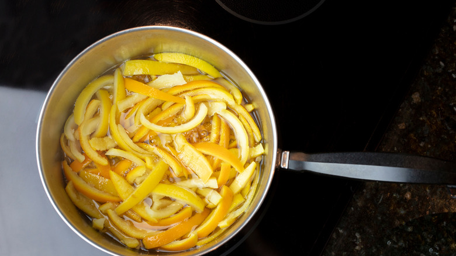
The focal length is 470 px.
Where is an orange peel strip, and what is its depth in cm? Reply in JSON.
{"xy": [155, 68], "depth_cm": 41.0}
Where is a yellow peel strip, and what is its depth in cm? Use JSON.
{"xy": [178, 127], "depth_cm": 39.8}
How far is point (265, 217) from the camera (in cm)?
43.3
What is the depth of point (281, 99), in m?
0.43
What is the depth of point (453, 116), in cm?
45.6
